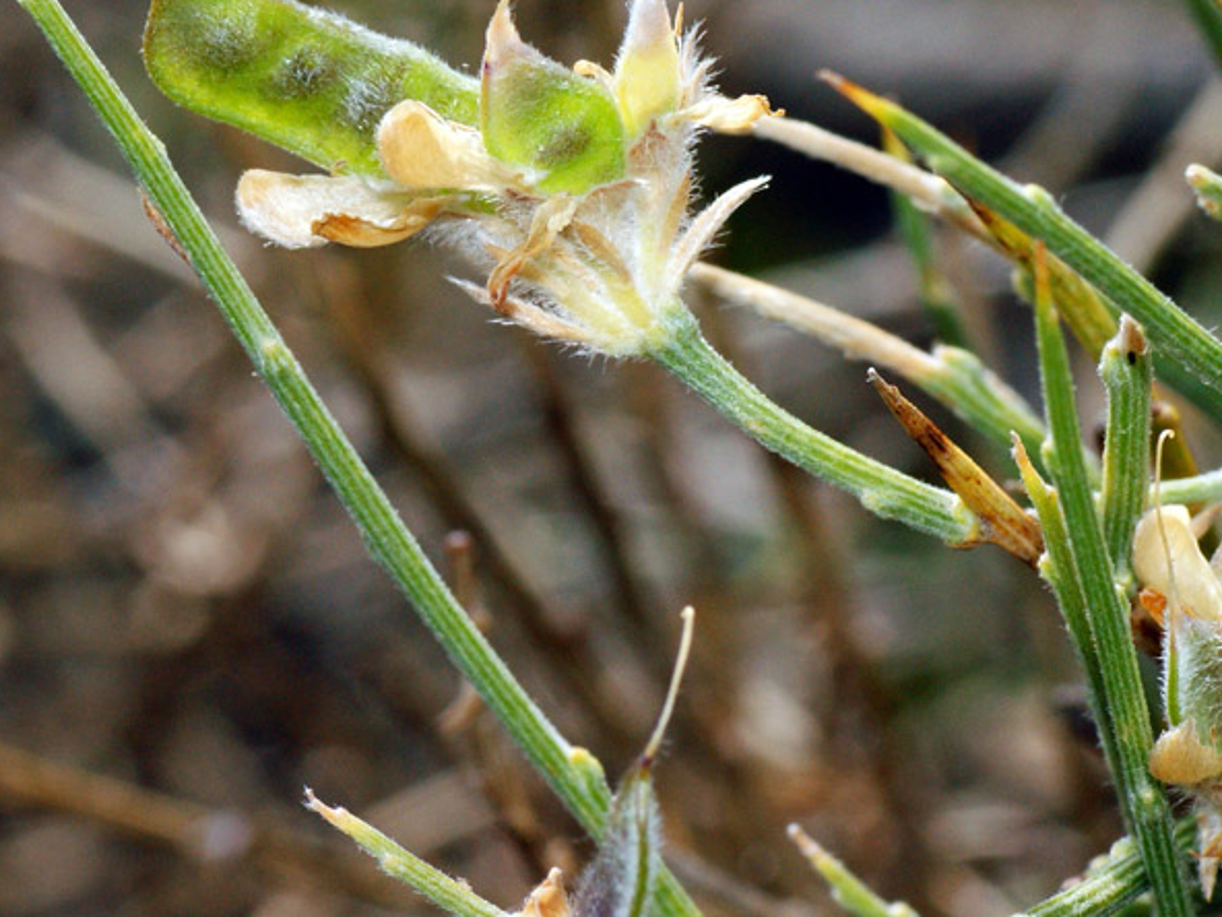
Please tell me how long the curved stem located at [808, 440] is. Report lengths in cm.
1.4 cm.
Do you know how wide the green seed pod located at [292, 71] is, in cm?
0.5 cm.
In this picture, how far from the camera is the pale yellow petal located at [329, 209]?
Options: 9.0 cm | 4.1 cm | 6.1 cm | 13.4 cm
9.0 cm
